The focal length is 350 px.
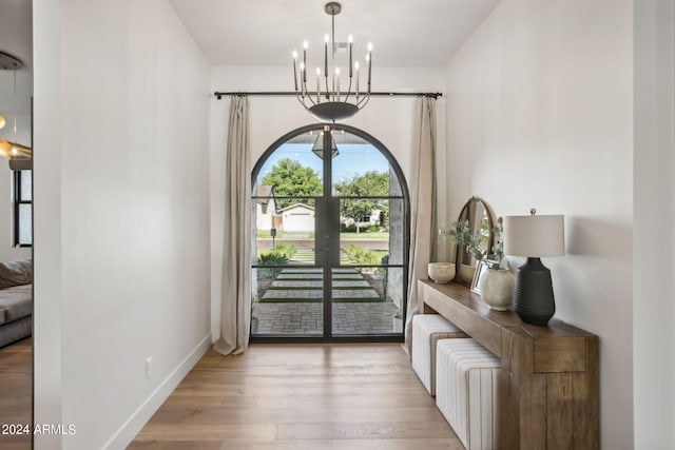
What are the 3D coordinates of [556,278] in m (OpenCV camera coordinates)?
(1.30, 0.32, 2.09)

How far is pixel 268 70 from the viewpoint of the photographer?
3.87m

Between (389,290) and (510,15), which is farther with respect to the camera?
(389,290)

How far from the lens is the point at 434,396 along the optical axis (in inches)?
106

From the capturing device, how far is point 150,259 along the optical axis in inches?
95.4

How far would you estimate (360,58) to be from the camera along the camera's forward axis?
11.9 feet

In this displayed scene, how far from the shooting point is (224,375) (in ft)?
10.2

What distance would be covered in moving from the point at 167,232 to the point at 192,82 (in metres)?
1.49

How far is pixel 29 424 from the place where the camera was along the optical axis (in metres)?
1.43

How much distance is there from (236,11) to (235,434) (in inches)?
123

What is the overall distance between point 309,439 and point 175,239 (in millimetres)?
1796

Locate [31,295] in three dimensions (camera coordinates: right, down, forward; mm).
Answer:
(-1271, 293, 1464)

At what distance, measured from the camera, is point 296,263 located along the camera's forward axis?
13.0 feet

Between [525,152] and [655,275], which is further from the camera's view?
[525,152]

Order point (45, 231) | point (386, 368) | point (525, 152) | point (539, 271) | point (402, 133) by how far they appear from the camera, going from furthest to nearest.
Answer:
point (402, 133)
point (386, 368)
point (525, 152)
point (539, 271)
point (45, 231)

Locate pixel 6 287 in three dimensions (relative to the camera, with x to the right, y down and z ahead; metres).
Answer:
(-1.30, 0.24, 1.38)

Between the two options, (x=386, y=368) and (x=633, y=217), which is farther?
(x=386, y=368)

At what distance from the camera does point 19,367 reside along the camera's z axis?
141 cm

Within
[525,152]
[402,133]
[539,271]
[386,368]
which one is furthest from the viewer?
[402,133]

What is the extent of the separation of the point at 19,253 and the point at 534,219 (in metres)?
2.37

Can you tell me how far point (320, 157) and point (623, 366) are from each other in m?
3.11

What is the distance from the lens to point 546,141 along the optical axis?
85.0 inches

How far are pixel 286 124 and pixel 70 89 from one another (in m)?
2.42
